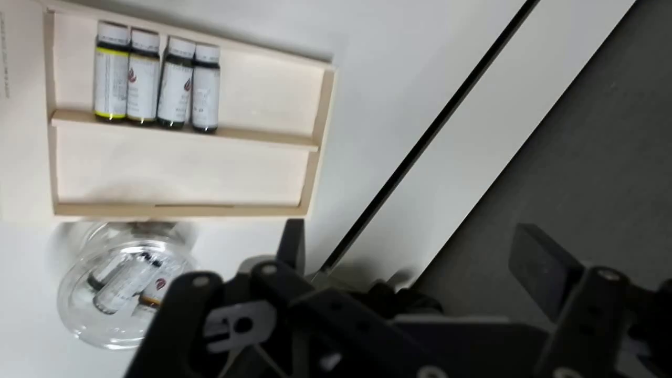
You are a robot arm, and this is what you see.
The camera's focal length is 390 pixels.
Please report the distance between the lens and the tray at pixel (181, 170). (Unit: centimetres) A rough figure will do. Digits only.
39
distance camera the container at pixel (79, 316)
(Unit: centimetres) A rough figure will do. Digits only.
35
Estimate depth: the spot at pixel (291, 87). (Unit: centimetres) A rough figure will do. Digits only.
41
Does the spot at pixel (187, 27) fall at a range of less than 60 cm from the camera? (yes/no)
Yes
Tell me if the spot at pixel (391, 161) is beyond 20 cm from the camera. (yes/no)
Yes
